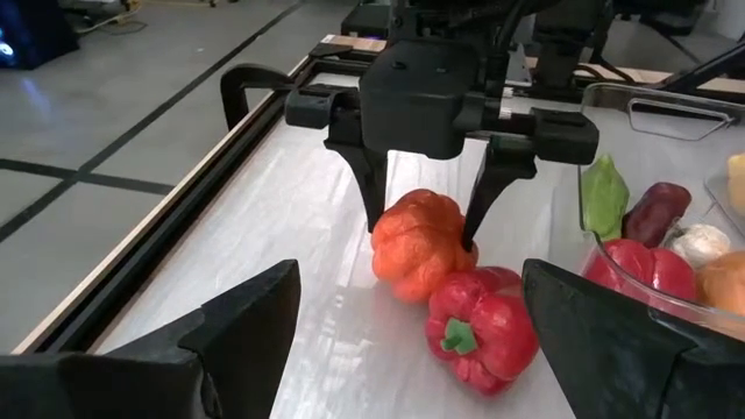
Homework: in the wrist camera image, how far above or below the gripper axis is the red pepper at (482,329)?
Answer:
down by 8.0cm
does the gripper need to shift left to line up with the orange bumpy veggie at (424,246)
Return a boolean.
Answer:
false
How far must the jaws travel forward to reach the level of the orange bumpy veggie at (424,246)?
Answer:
approximately 13.9cm
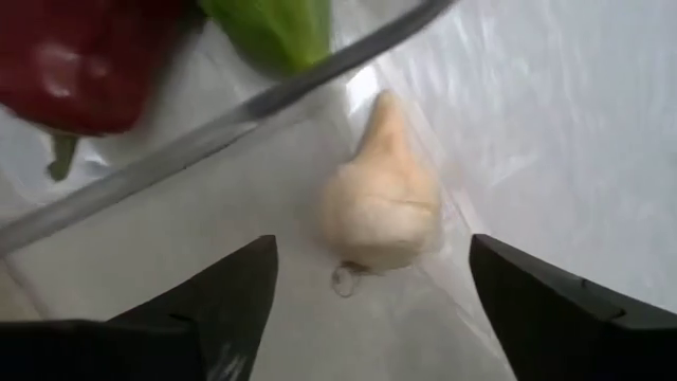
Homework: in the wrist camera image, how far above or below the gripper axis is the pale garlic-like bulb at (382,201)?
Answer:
up by 0.4cm
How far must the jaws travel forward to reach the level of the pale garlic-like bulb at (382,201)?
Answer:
approximately 3.4cm
